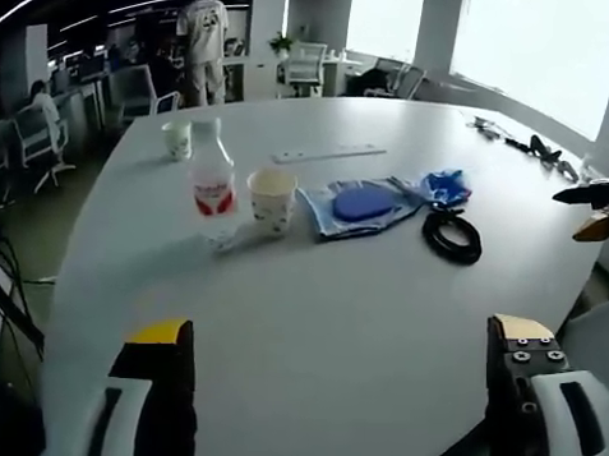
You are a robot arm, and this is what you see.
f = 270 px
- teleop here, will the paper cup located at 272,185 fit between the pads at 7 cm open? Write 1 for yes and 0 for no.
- 1
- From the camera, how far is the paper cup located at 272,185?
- 38.1 cm
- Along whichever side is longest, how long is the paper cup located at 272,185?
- 9.5 cm
